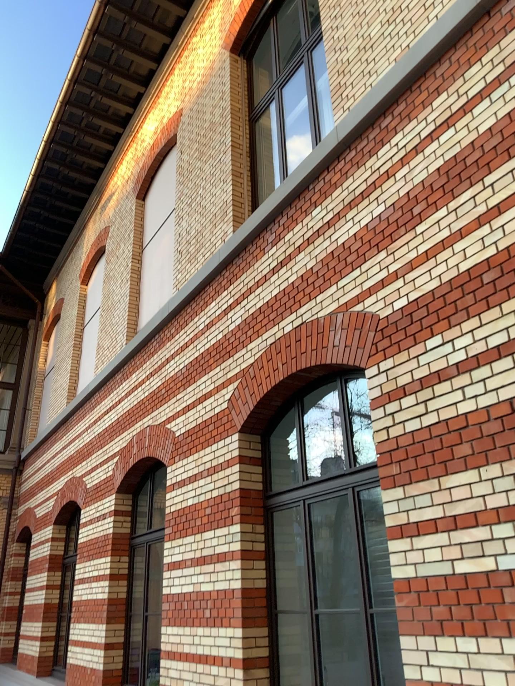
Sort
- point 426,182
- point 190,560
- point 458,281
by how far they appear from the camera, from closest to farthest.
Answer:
point 458,281, point 426,182, point 190,560

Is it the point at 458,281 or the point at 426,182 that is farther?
the point at 426,182

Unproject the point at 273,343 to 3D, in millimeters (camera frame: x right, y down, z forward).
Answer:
(148, 62, 4883)

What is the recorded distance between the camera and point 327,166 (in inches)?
182

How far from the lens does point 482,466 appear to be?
286 centimetres

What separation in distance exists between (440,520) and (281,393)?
1.97 meters

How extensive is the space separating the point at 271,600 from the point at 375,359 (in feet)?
7.49

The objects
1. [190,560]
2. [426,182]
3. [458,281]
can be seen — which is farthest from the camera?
[190,560]

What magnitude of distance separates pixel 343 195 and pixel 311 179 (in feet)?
1.74

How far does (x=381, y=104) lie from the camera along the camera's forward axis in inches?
165

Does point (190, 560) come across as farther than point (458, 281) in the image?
Yes

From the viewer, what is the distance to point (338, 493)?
4133 mm

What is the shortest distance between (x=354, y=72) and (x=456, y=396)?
290 centimetres

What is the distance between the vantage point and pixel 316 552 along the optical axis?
165 inches

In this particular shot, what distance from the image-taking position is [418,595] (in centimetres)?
304

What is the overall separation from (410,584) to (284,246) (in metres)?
2.88

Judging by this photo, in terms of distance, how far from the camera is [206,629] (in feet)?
15.2

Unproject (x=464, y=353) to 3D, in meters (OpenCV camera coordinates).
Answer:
(1.13, 0.10, 3.11)

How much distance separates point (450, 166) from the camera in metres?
3.47

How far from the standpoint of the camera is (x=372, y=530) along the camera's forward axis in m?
3.79

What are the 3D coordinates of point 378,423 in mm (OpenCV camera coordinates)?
(776, 558, 3621)

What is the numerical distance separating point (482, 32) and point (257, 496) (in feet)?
12.4
